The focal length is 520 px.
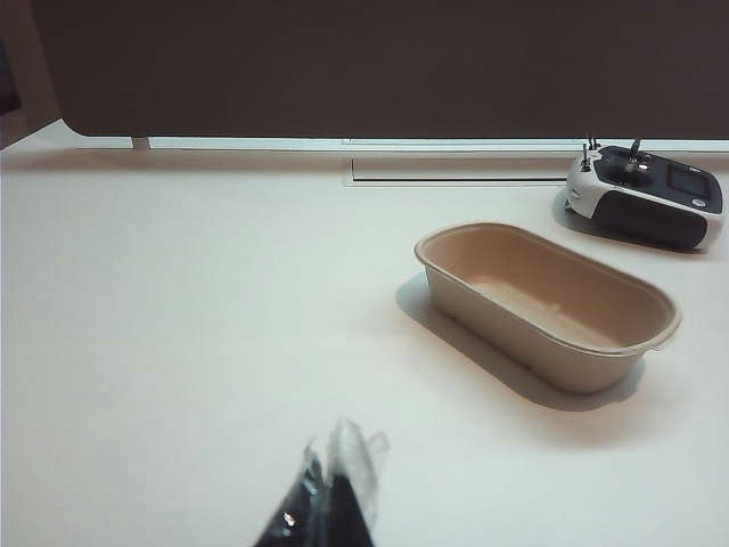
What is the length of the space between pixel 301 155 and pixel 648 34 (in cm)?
51.7

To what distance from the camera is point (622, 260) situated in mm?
501

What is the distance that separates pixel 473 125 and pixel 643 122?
26.1 cm

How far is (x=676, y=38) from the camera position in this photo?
724mm

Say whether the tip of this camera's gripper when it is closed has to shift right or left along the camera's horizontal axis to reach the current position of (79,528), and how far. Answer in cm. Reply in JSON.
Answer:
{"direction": "left", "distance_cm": 13.4}

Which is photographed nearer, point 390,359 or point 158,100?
point 390,359

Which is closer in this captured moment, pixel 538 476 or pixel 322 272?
pixel 538 476

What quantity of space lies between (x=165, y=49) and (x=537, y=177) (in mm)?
533

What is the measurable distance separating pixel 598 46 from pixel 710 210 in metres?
0.34

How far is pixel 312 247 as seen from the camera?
0.52 m

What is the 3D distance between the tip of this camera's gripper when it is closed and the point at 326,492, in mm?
193

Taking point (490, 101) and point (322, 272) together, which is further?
point (490, 101)

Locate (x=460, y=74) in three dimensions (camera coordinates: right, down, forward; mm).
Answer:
(123, -285, 738)

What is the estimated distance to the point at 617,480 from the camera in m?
0.28

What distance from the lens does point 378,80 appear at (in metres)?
0.74

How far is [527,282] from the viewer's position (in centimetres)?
43.6

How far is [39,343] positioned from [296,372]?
0.627 feet

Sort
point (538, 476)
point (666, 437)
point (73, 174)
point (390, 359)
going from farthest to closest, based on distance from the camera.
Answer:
1. point (73, 174)
2. point (390, 359)
3. point (666, 437)
4. point (538, 476)

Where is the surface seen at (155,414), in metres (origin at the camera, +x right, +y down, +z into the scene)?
(-0.133, 0.085, 0.317)

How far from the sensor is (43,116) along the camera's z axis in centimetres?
91.4

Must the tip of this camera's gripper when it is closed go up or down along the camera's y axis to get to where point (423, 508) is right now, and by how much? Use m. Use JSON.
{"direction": "down", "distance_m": 0.081}

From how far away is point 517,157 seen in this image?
781mm

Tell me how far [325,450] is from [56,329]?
0.24m

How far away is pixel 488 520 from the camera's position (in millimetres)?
259

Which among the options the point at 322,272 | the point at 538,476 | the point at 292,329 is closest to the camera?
the point at 538,476

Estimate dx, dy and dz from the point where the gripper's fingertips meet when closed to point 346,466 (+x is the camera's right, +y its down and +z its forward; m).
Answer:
(-0.006, 0.067, 0.189)

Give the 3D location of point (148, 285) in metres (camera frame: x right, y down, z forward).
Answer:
(-0.195, 0.009, 0.448)
